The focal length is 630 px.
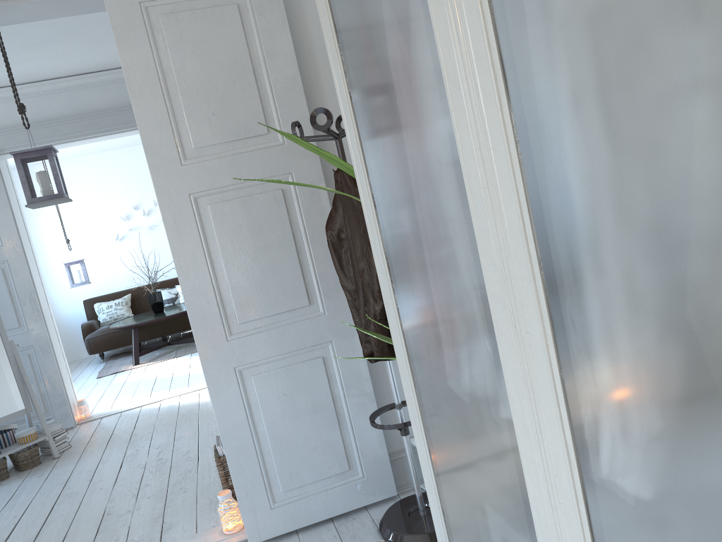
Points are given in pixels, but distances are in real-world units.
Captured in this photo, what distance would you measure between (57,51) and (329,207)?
303 centimetres

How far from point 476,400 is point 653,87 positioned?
1.61m

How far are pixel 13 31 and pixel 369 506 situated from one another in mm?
3551

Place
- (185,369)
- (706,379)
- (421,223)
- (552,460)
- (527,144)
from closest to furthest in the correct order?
(552,460) → (706,379) → (527,144) → (421,223) → (185,369)

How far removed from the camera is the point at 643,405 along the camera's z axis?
249 cm

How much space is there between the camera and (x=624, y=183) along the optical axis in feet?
8.66

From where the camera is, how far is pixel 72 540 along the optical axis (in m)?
3.10

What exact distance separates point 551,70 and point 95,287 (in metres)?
7.87

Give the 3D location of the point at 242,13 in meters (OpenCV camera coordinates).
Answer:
(-0.47, -1.06, 2.47)

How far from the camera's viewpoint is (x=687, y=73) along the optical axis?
2473mm

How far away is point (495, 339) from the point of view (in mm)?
3279

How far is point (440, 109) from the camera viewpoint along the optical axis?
10.5ft

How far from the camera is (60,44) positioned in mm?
4297

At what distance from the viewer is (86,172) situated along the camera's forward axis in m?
8.89

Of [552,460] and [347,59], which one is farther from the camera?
[347,59]

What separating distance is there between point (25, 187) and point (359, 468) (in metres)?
2.52

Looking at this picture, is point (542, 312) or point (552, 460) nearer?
point (542, 312)

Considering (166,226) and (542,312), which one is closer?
(542,312)

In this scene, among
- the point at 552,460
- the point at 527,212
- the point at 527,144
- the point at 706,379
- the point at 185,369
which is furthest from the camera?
the point at 185,369

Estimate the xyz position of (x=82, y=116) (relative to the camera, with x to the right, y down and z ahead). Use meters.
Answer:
(-2.29, -1.36, 5.14)

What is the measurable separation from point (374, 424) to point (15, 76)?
4142 mm

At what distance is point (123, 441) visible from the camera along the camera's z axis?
15.0ft

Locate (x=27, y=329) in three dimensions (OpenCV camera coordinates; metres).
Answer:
(-2.72, 0.38, 5.10)
